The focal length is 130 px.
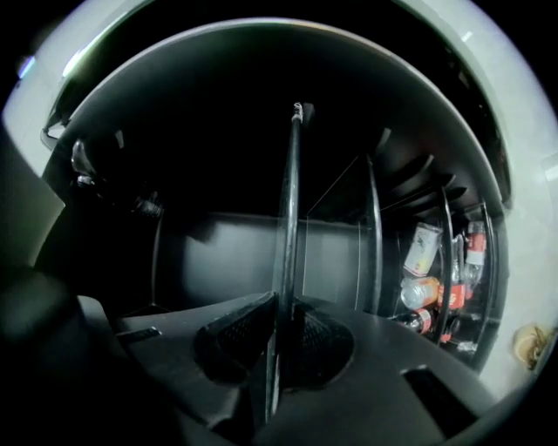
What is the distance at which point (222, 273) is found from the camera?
0.273 meters

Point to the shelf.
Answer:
(289,217)
